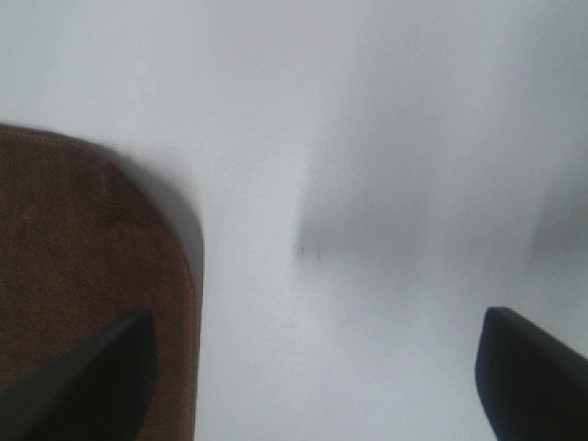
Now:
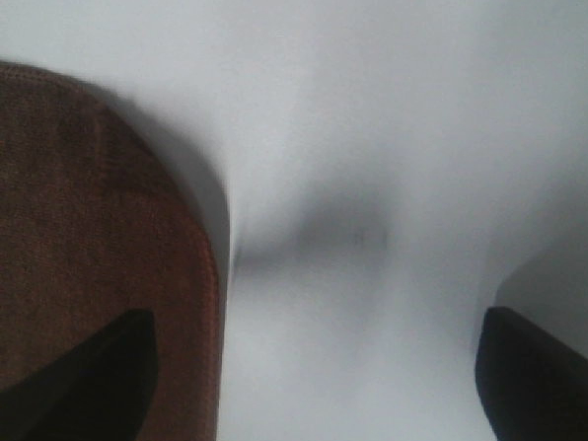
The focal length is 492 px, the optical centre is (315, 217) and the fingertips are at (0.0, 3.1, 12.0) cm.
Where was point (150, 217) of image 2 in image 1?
[142, 245]
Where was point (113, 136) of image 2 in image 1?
[115, 184]
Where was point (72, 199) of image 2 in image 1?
[80, 234]
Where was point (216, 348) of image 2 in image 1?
[194, 348]
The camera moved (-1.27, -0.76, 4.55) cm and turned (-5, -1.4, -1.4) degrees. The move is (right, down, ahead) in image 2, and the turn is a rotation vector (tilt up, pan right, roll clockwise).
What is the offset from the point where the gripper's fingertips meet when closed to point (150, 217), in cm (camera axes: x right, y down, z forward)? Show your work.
Same point in image 1: (142, 245)
Lens distortion: small
With the camera's turn undone = (142, 245) rotated by (5, 1.4, 1.4) degrees = (155, 198)
Parallax in y = 198 - 217 = -19 px
Pixels from centre = 198 - 217 = -19 px
Depth = (focal length * move down - pixels from centre * move ahead) / parallax = (492 * (-0.76) - (-19) * 4.55) / (-19) = (-373.92 - (-86.45)) / (-19) = -287.47 / (-19) = 15.1 cm
Right of the camera = (x - centre x) * depth / focal length = (150 - 315) * 15.1 / 492 = -5.1 cm
Down from the camera = (y - centre y) * depth / focal length = (217 - 217) * 15.1 / 492 = 0.0 cm
Offset = (right, down, depth) - fingertips = (-5.1, 0.0, 15.1) - (0.0, 3.1, 12.0) = (-5.1, -3.1, 3.1) cm
Between the fingers? no
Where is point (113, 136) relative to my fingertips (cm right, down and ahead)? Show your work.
Same point in image 1: (115, 184)
Lens distortion: small
With the camera's turn undone = (115, 184) rotated by (5, 1.4, 1.4) degrees = (128, 136)
Parallax in x = 128 - 113 = 15 px
Pixels from centre = 128 - 315 = -187 px
Depth = (focal length * move right - pixels from centre * move ahead) / parallax = (492 * (-1.27) - (-187) * 4.55) / 15 = (-624.84 - (-850.85)) / 15 = 226.01 / 15 = 15.1 cm
Right of the camera = (x - centre x) * depth / focal length = (113 - 315) * 15.1 / 492 = -6.2 cm
Down from the camera = (y - centre y) * depth / focal length = (136 - 217) * 15.1 / 492 = -2.5 cm
Offset = (right, down, depth) - fingertips = (-6.2, -2.5, 15.1) - (0.0, 3.1, 12.0) = (-6.2, -5.6, 3.1) cm
Between the fingers? no
